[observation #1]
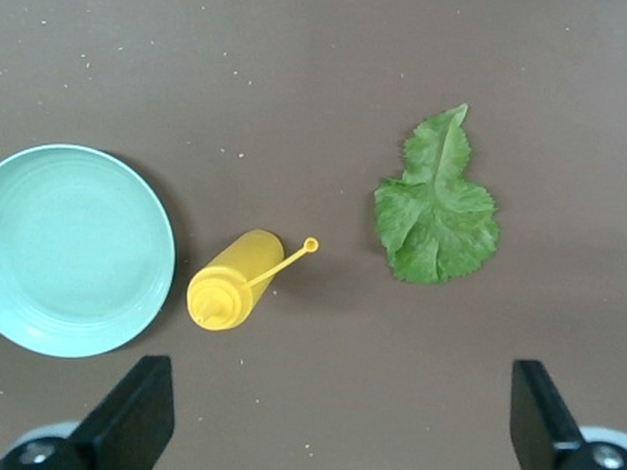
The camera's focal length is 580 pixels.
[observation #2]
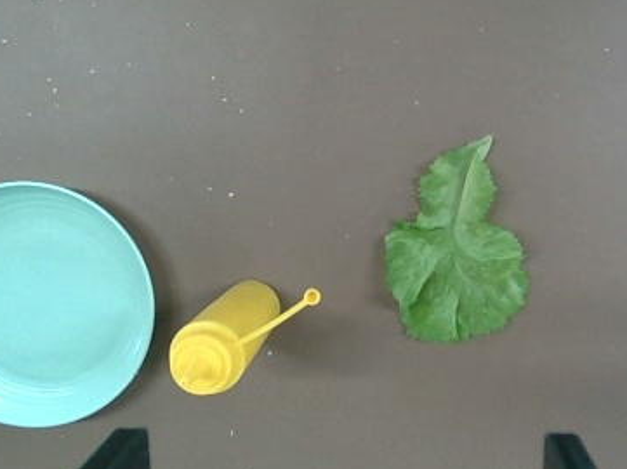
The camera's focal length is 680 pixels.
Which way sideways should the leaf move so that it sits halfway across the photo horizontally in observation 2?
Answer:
left
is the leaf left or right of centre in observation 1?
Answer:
right
